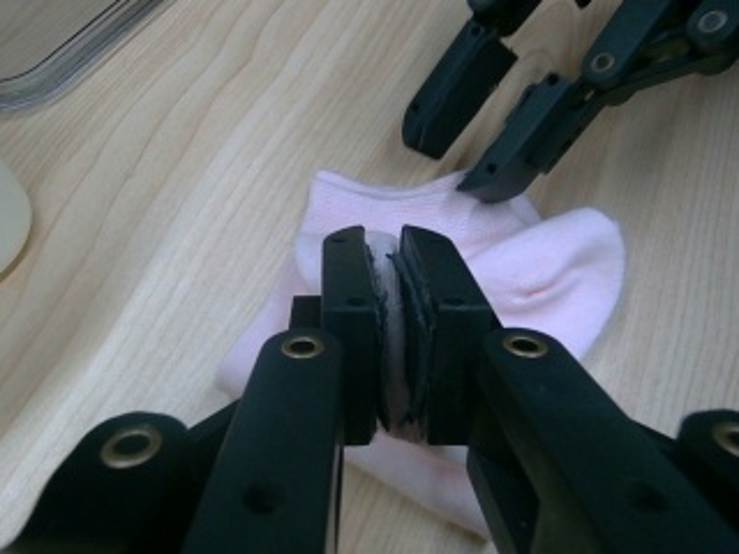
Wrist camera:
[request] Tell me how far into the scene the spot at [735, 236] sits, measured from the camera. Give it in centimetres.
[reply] 16.9 cm.
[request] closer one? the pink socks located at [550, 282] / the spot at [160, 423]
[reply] The spot at [160, 423].
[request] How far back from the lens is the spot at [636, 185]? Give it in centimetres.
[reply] 17.9 cm.
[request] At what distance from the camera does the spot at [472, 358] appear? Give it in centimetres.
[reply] 7.9 cm.
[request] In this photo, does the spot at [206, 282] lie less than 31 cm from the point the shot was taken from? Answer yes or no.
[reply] Yes.
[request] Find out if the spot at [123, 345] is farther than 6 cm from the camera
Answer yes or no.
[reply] Yes.
